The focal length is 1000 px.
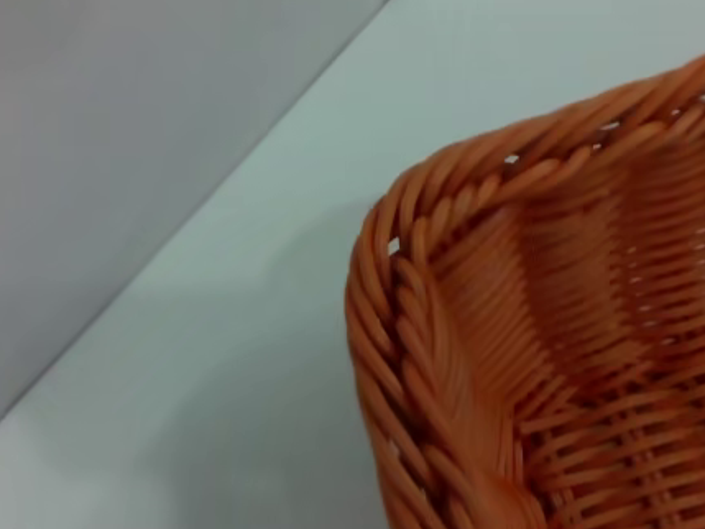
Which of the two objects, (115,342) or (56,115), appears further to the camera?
(115,342)

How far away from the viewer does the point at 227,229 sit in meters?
0.295

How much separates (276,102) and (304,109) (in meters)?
0.013

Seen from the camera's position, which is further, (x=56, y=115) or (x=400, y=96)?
(x=400, y=96)

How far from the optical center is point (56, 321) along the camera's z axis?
267mm

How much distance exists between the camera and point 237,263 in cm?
29.1

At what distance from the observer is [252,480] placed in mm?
270

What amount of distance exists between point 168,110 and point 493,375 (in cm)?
10.4

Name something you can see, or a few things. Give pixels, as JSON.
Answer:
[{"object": "basket", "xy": [617, 437]}]

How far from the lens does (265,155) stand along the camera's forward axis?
302mm

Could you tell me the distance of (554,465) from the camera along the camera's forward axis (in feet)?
0.836

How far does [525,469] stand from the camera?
0.255m

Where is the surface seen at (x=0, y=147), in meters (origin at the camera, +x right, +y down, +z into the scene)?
(-0.072, -0.024, 0.205)

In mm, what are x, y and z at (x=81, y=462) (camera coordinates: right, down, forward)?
(-75, 55, 274)

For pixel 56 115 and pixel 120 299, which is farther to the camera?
pixel 120 299

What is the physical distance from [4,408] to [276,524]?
82 mm

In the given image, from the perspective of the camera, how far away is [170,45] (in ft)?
0.764
